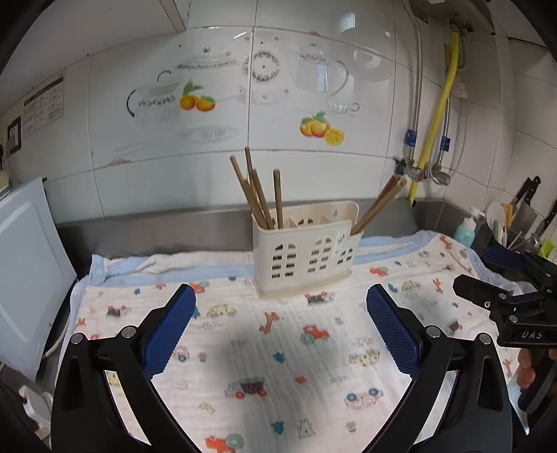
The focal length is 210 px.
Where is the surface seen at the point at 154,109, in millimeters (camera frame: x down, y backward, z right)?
(-207, -292, -226)

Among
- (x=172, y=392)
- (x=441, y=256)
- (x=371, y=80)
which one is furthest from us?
(x=441, y=256)

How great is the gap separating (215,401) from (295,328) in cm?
16.8

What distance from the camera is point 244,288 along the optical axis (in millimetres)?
377

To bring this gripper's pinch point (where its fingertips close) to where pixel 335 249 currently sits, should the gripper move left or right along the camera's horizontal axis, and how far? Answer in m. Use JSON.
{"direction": "right", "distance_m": 0.091}

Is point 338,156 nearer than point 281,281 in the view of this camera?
No

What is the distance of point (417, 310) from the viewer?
12.91 inches

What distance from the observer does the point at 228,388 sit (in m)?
0.212

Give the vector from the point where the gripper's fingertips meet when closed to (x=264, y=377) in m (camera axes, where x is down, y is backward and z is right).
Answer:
(0.166, -0.102, -0.021)

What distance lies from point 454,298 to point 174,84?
707mm

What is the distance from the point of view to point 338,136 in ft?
1.349

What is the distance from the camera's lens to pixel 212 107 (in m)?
0.324

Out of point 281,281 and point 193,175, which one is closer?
point 281,281

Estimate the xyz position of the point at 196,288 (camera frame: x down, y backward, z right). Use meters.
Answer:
(0.116, -0.365, -0.157)

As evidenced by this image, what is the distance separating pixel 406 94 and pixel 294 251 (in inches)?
18.45

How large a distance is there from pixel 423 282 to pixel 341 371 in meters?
0.293

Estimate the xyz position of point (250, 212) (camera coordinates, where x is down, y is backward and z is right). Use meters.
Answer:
(-0.025, -0.415, -0.059)

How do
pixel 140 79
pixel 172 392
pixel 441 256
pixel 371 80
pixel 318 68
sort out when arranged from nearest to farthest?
pixel 172 392 < pixel 140 79 < pixel 318 68 < pixel 371 80 < pixel 441 256

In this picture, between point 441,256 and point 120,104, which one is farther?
point 441,256

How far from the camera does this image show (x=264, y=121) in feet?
1.189

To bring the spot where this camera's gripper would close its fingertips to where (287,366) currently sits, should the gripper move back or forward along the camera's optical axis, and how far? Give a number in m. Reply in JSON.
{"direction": "forward", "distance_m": 0.119}

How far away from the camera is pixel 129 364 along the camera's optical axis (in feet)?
0.152

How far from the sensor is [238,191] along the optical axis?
417mm

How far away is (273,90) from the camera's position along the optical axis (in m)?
0.336

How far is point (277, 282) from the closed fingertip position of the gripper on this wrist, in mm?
226

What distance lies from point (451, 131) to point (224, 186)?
69.7cm

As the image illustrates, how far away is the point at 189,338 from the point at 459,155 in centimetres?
86.4
